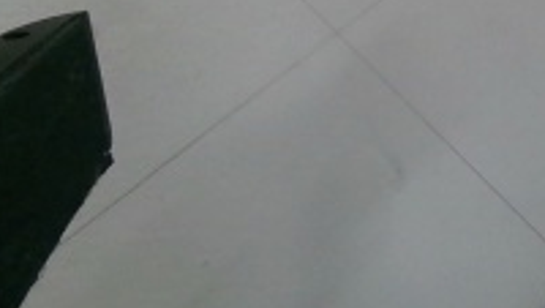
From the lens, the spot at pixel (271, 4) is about 201mm away.
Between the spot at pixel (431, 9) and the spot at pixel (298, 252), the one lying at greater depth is the spot at pixel (431, 9).
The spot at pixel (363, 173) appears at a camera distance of 182mm.
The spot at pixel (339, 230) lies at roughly 176mm from the camera.
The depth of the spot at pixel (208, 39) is 195mm.
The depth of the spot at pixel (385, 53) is 196mm.
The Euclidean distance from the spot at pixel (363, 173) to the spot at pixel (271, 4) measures 67mm.
